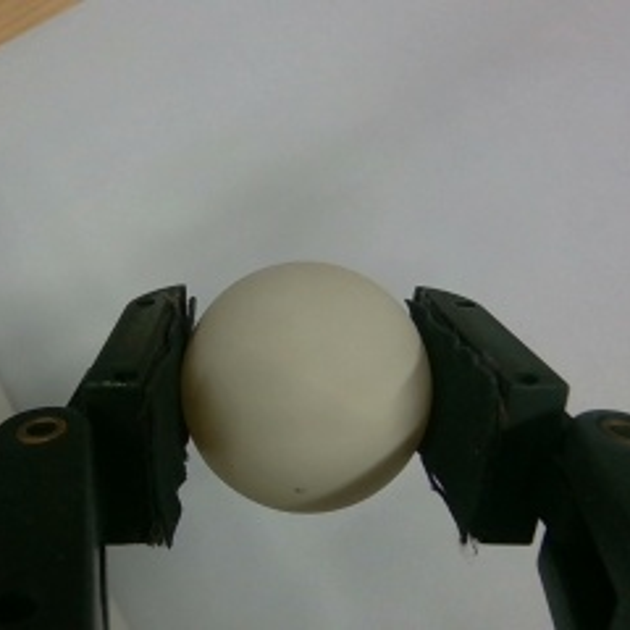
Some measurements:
Checking: how far is the white ball from my camera right now, in cm? No need to be exact.
8 cm
Give me the width of the white ball, please. I need it in cm. No need to be exact.
4 cm
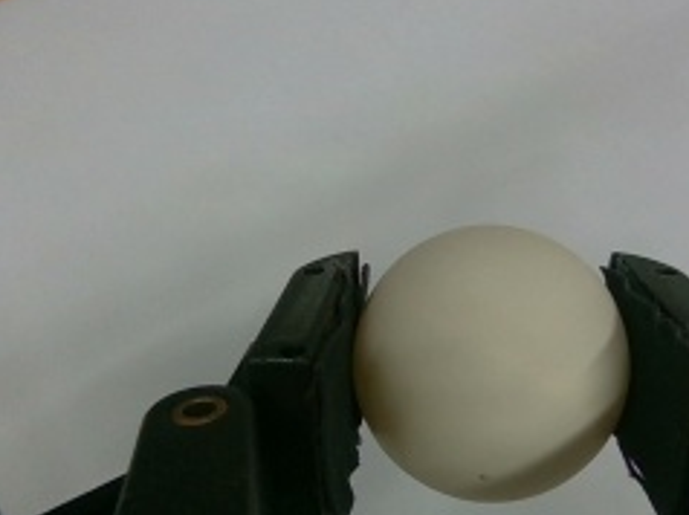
Checking: how far is the white ball from my camera right now, in cm? No need to be exact.
8 cm
